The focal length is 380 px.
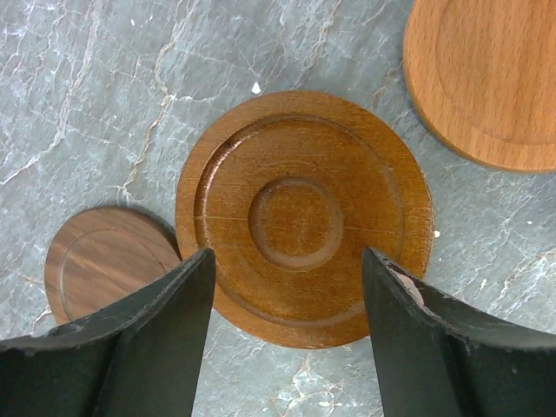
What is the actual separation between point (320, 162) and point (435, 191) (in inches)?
1.87

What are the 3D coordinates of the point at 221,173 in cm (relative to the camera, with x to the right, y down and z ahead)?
(-2.4, -1.5, 16.1)

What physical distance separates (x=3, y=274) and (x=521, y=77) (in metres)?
0.276

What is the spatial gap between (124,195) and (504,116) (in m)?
0.170

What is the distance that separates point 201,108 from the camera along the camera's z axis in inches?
6.68

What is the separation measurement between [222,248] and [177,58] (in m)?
0.087

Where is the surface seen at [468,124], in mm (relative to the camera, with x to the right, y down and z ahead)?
(69, -30, 133)

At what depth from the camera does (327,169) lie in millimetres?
150

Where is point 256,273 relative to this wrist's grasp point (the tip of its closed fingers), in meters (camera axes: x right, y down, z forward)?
(-0.013, 0.009, 0.016)

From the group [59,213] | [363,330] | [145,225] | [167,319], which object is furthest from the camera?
[59,213]

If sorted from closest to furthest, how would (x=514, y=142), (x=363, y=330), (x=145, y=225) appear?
1. (x=514, y=142)
2. (x=363, y=330)
3. (x=145, y=225)

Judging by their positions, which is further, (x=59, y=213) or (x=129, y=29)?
(x=59, y=213)

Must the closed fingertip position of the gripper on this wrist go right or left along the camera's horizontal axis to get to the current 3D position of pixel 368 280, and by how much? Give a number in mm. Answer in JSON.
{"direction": "right", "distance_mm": 29}

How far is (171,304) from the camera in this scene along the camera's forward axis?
0.094 meters

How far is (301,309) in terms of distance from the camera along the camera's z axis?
6.37 inches

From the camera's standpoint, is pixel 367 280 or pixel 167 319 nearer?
pixel 167 319

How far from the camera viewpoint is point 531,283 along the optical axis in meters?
0.143

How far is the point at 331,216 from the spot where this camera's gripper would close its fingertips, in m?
0.025

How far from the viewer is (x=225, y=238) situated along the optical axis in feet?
0.543

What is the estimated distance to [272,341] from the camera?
0.167m

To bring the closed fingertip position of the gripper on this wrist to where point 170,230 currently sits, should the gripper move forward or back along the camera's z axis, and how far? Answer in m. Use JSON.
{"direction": "forward", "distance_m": 0.036}

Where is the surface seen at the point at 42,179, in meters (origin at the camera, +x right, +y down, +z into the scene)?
(-0.125, -0.015, 0.202)

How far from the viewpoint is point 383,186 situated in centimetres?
14.4

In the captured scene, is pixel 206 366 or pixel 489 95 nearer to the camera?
pixel 489 95

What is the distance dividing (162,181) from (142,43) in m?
0.063

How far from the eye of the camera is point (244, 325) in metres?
0.169

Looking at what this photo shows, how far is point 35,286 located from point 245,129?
159 mm
